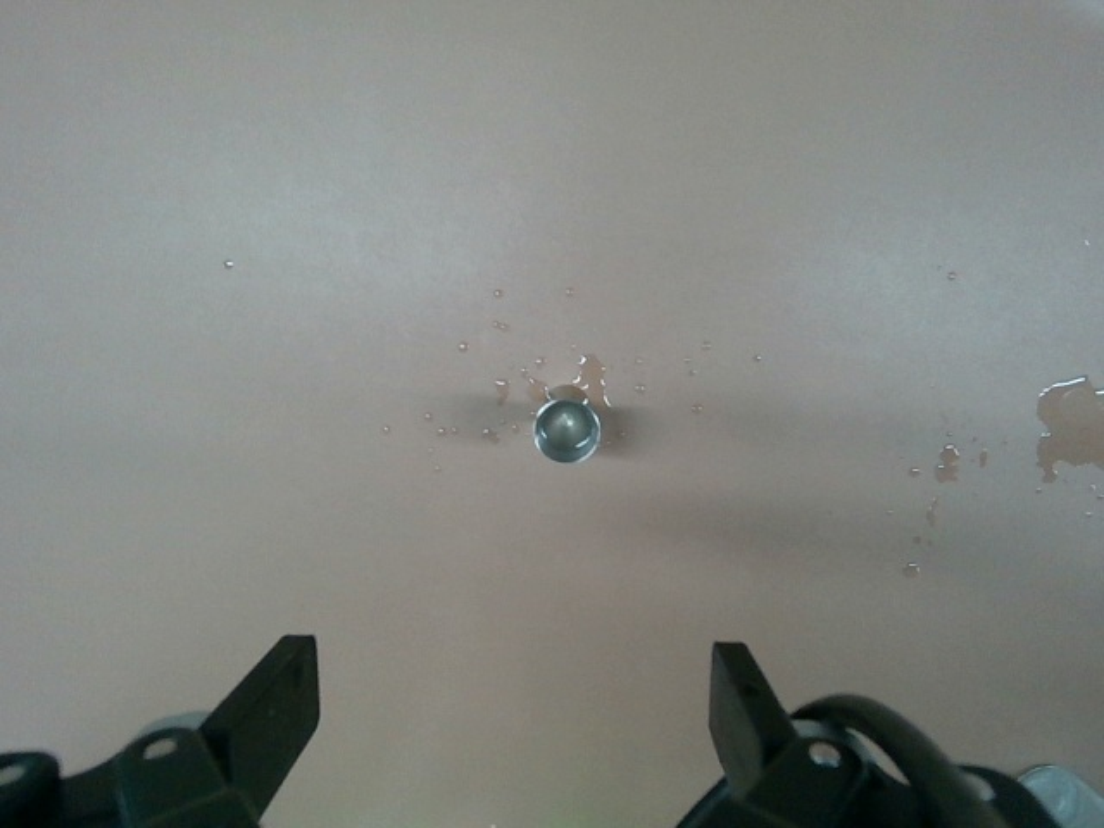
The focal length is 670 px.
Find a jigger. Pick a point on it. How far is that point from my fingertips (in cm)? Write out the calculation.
Where the fingertips would meet: at (515, 674), depth ≈ 16.4 cm
Jigger: at (564, 430), depth ≈ 48.4 cm
Ahead = object depth - fingertip depth = 48.4 - 16.4 = 32.0 cm
Right of the fingertips ≈ 1.6 cm
Down from the fingertips ≈ -5.6 cm
Total distance = √(ahead² + right² + down²) = √(32.0² + 1.6² + (-5.6)²) = 32.5 cm
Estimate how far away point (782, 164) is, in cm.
56.0
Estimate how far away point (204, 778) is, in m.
0.106
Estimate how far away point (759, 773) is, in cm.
10.8
